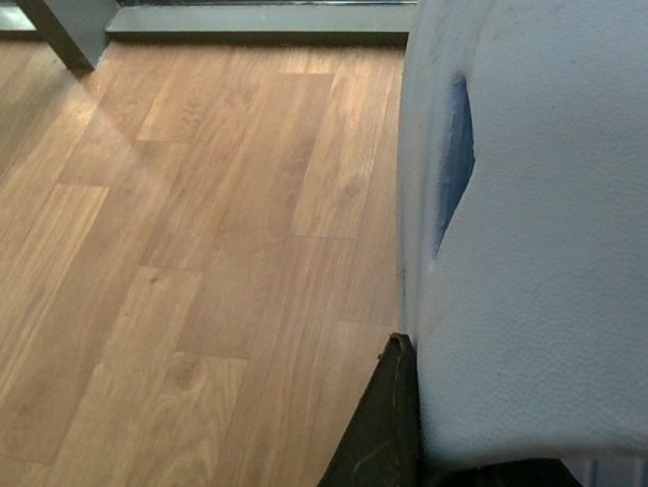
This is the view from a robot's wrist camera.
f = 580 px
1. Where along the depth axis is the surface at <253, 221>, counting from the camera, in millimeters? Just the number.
831
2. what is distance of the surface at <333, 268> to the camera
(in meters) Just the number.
0.758
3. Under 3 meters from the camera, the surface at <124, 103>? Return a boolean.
True
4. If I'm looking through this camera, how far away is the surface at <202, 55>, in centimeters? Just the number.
105.9
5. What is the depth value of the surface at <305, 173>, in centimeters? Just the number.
85.5
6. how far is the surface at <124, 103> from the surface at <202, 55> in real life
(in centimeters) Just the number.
16.3
